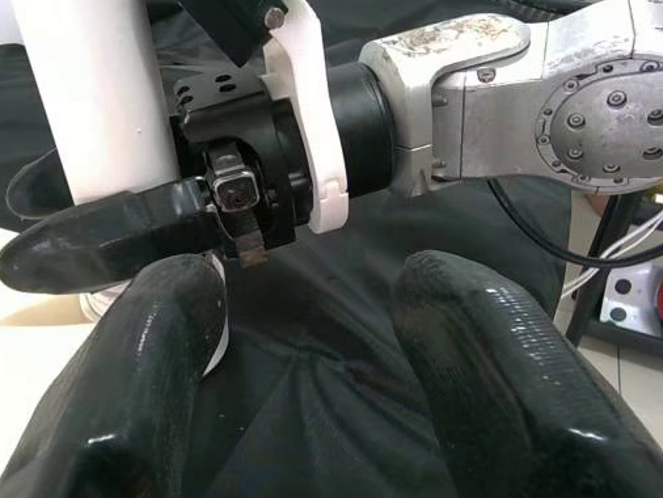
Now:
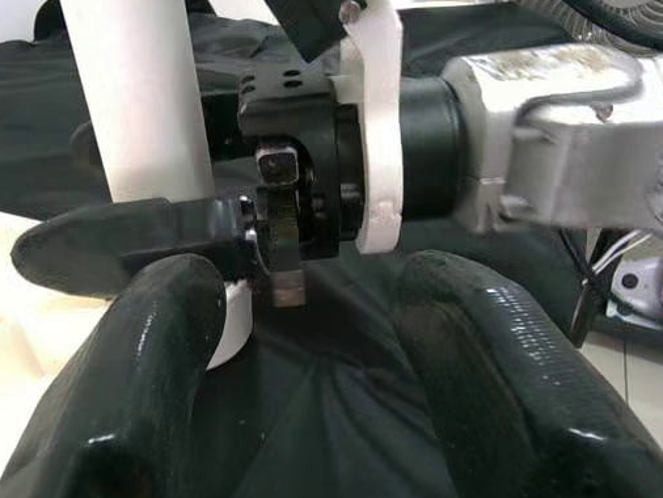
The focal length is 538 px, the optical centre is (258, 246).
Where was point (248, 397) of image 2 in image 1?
[228, 391]
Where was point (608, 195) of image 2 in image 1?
moved
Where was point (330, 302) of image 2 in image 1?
[313, 298]
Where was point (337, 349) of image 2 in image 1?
[318, 344]
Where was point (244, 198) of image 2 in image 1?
moved
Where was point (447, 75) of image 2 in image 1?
moved
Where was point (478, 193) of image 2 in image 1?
moved
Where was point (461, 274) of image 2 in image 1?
on the gripper
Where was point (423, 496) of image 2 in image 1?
[398, 487]
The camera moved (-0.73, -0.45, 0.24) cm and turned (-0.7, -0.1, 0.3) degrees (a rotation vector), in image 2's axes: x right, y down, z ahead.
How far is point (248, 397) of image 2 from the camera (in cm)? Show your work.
In image 1: (228, 391)
Lens distortion: small
With the camera's turn undone = (228, 391) rotated by (0.7, 0.1, -0.3) degrees = (230, 384)
Shift in x = 230 − 248 = -18 px
Pixels from centre = 230 − 258 = -28 px
Depth = (focal length × move right − pixels from centre × move ahead) ÷ shift = (538 × (-0.73) − (-28) × 0.24) ÷ (-18) = (-392.74 − (-6.72)) ÷ (-18) = -386.02 ÷ (-18) = 21.4 cm
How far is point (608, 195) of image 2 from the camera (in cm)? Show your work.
In image 1: it moved, so can't triangulate
Depth by eye ≈ 15.2 cm
